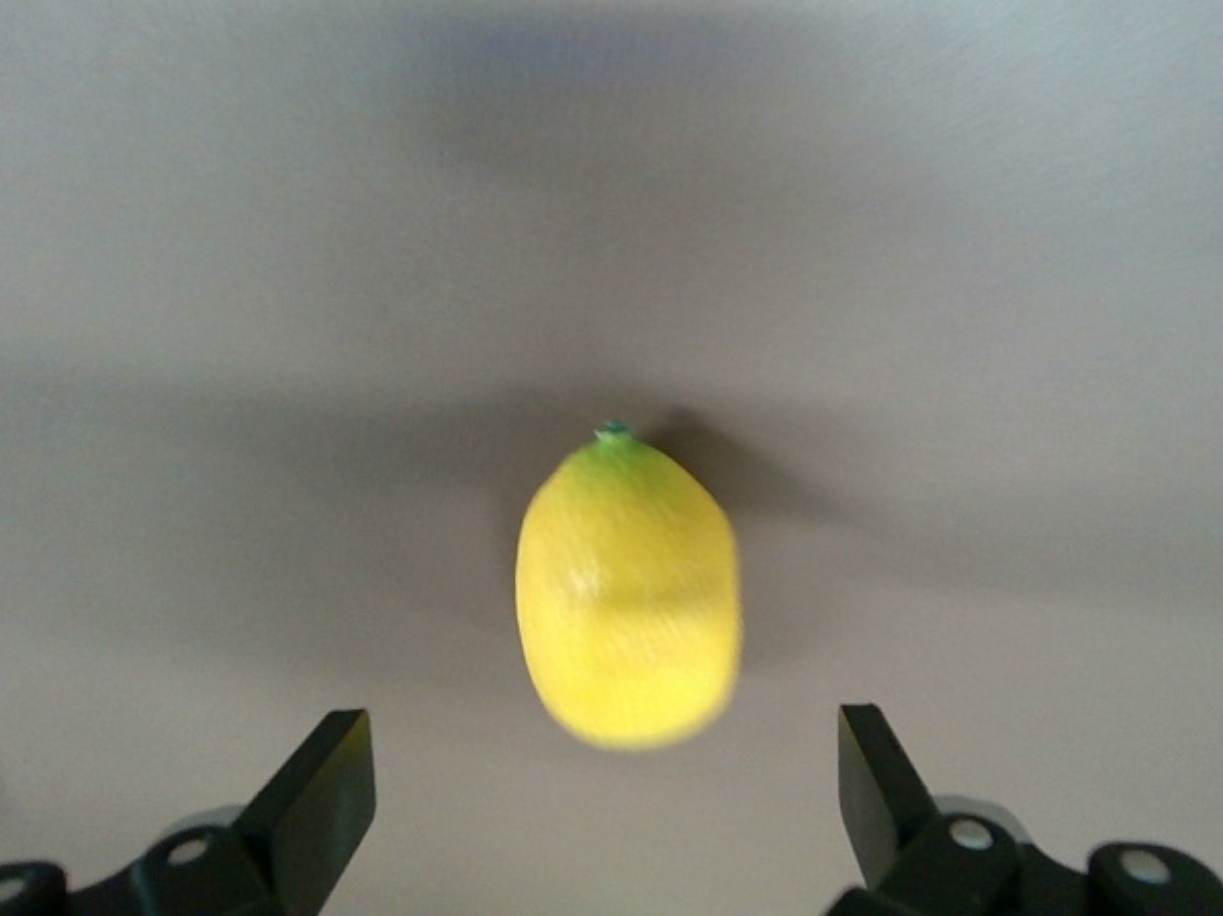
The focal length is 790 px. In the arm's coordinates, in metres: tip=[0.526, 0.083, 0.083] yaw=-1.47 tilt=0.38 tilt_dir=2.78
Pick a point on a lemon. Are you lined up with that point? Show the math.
Lemon: at (628, 583)
Spot straight below the gripper: (635, 622)
Offset right in the image ≈ -0.002 m
Offset up in the image ≈ 0.009 m
Image right, in the arm's axes = (cos(yaw), sin(yaw)) = (cos(-1.47), sin(-1.47)) = (0.101, -0.995)
Image up, in the arm's axes = (-sin(yaw), cos(yaw)) = (0.995, 0.101)
Move = offset right × image right + offset up × image up = -0.002 × (0.101, -0.995) + 0.009 × (0.995, 0.101) = (0.009, 0.003) m
New position = tip + move = (0.526, 0.083) + (0.009, 0.003) = (0.535, 0.086) m
Length of the move = √(0.009² + 0.003²) = 0.009 m
Lined up (within 0.02 m)? 0.009 < 0.02, so yes
